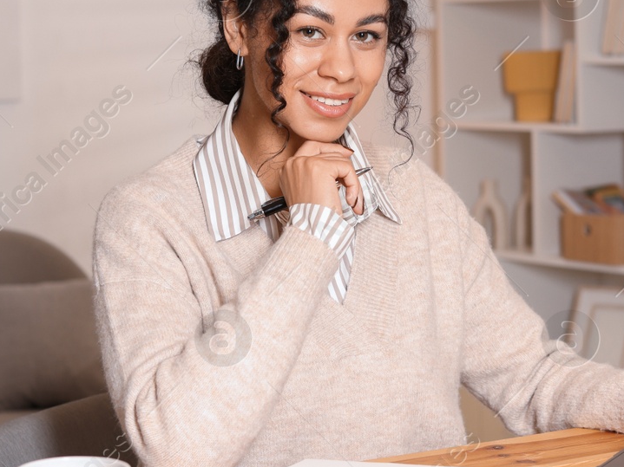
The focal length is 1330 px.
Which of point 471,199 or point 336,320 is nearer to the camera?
point 336,320

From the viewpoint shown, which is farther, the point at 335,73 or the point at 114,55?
the point at 114,55

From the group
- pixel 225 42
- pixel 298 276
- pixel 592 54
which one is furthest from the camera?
pixel 592 54

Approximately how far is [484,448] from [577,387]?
0.75ft

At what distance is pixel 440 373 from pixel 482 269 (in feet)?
0.61

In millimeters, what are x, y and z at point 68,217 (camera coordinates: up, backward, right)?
(47, -3945, -710)

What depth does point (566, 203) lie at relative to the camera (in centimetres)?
408

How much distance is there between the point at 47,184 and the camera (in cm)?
391

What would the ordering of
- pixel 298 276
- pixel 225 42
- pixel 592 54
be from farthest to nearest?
pixel 592 54, pixel 225 42, pixel 298 276

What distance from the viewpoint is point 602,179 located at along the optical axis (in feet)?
14.1

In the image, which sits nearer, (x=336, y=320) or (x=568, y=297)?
(x=336, y=320)

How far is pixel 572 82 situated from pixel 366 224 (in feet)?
7.93

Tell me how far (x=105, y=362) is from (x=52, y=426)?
97 mm

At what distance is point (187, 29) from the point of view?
13.4 ft

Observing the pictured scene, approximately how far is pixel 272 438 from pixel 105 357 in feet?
0.77

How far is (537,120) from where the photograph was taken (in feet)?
13.8

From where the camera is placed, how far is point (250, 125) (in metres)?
1.72

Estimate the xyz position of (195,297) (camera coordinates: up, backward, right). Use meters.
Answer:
(-0.08, -1.59, -0.14)

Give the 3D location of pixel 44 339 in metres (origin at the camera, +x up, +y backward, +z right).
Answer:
(-0.26, -3.35, -0.66)

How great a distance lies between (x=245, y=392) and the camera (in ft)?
4.57

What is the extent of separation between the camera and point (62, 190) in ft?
12.9

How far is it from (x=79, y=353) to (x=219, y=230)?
1.79 metres

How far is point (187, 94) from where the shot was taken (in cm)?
407
